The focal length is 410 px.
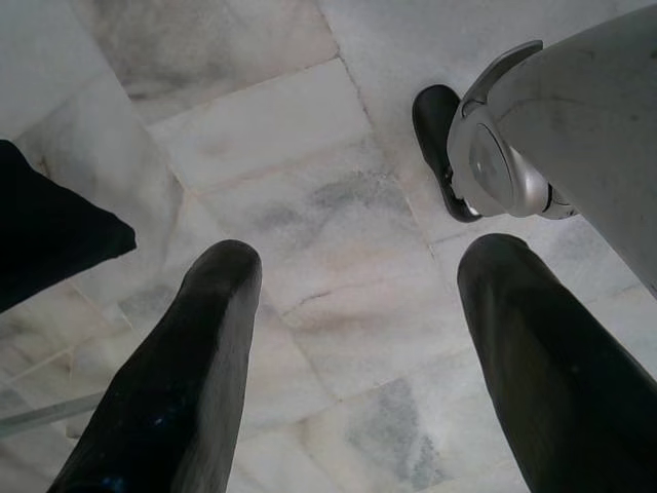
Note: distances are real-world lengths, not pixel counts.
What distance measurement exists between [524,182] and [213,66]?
470mm

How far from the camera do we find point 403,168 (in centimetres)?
59.7

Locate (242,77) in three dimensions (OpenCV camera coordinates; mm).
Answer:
(-118, -237, 553)

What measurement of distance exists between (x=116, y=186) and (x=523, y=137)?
599 millimetres

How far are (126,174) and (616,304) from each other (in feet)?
2.611

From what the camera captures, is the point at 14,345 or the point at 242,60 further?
the point at 14,345

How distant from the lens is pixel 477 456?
76.8cm

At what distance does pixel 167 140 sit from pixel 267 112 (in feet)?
0.509

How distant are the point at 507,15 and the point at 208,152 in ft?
1.436

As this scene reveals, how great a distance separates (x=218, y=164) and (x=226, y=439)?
0.560 meters

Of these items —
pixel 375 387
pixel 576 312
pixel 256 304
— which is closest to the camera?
pixel 576 312

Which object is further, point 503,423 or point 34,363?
point 34,363

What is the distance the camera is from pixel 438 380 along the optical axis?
713 millimetres

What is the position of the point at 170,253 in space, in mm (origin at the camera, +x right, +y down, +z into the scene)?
(-251, 4, 645)

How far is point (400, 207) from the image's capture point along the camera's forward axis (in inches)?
24.23

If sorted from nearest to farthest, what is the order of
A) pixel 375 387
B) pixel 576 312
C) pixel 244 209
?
pixel 576 312
pixel 244 209
pixel 375 387

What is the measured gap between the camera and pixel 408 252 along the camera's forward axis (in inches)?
25.16

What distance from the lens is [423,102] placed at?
1.831 feet

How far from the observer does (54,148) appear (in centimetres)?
60.8

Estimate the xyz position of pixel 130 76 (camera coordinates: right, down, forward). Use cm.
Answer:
(-27.8, -24.4, 56.5)

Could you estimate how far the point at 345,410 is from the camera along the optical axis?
74.7cm

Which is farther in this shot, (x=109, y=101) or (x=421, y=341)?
(x=421, y=341)

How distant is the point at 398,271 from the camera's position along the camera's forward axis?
65.0cm
